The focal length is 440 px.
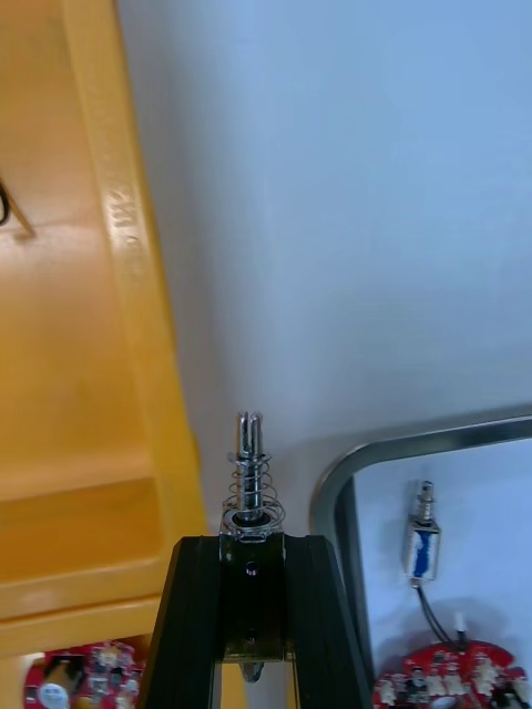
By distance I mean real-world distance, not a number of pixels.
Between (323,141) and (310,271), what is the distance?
0.063m

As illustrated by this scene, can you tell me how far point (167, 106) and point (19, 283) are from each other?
11.1 cm

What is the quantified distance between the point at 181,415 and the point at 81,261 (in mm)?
102

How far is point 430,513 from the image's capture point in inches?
9.19

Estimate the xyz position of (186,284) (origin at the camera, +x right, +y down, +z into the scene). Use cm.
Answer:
(-3.4, -3.0, 21.8)

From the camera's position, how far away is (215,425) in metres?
0.230

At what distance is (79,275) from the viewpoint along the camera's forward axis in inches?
8.36

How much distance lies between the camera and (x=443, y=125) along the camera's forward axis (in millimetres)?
213

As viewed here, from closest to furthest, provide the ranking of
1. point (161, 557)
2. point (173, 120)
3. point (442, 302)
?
point (161, 557) → point (173, 120) → point (442, 302)

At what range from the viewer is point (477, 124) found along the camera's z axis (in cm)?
21.4

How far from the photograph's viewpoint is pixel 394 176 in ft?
0.708

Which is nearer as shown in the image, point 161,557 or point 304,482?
point 161,557

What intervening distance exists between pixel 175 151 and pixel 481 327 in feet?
0.594

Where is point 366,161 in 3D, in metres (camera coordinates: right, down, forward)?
(0.055, -0.090, 0.214)

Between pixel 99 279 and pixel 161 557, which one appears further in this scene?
pixel 99 279

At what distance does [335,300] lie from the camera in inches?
8.80

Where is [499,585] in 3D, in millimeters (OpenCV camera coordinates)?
(143, 142, 253)

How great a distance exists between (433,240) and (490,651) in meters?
0.230

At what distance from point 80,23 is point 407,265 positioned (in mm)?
171

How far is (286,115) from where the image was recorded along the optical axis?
0.208 m

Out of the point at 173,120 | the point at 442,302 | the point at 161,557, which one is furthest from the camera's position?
the point at 442,302

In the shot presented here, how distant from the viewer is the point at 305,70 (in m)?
0.206

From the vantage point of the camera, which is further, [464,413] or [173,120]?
[464,413]
